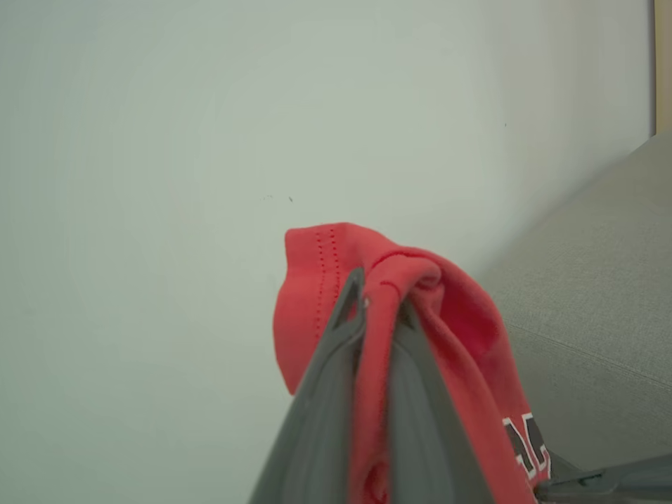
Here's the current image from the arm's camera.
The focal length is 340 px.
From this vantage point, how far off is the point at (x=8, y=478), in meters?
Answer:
0.440 m
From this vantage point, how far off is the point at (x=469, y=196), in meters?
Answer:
0.781 m
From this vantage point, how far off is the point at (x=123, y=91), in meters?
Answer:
0.446 m
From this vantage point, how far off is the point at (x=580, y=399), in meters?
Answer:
0.422 m
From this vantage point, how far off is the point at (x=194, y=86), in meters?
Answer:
0.483 m
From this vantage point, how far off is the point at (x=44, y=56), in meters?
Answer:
0.403 m
